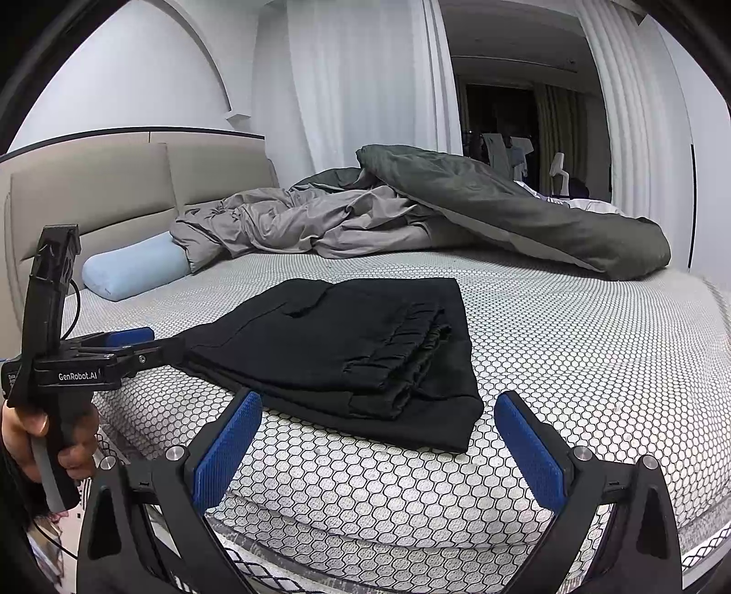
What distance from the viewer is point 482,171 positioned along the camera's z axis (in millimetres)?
792

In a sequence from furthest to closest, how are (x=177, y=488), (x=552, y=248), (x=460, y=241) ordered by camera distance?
(x=460, y=241) > (x=552, y=248) > (x=177, y=488)

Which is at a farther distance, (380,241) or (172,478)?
(380,241)

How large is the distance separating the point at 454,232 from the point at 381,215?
214mm

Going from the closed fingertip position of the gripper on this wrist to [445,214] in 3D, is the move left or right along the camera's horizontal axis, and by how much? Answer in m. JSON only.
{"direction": "right", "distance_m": 0.181}

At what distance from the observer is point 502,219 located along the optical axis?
0.568 metres

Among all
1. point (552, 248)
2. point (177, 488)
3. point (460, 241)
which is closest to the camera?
point (177, 488)

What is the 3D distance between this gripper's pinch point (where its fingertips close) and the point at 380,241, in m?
0.691

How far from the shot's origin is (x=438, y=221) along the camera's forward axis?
746 mm

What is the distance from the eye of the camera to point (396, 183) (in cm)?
79.6

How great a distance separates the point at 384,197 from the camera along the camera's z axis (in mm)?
814

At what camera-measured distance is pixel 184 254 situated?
2.721 feet

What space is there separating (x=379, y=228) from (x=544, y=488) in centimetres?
79.6

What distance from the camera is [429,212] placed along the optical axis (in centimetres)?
74.1

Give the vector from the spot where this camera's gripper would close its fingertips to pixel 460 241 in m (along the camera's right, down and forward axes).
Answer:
(0.243, -0.229, 0.628)

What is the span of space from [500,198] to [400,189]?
1.038 ft

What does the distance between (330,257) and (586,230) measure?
2.286 ft

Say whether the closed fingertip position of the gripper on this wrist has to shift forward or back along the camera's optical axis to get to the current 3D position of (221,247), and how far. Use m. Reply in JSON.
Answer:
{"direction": "forward", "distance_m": 0.783}

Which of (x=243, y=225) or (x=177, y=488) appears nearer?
(x=177, y=488)

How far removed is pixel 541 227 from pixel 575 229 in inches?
3.39

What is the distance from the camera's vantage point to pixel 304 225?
2.825 feet

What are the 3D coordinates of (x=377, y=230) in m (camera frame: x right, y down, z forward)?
(0.008, -0.229, 0.803)

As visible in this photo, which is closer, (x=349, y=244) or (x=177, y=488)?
(x=177, y=488)

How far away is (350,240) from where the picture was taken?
0.801m

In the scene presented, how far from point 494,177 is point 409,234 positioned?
0.346 meters

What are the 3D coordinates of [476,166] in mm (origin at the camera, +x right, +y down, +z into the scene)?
(346, -482, 816)

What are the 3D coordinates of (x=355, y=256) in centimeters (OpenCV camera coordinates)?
(-5.6, -15.0, 79.6)
